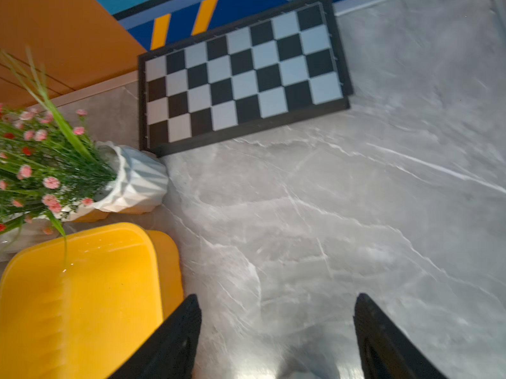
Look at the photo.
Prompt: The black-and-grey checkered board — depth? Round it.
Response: about 30 cm

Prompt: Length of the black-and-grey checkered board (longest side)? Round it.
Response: about 29 cm

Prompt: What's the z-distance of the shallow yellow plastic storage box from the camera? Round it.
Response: about 34 cm

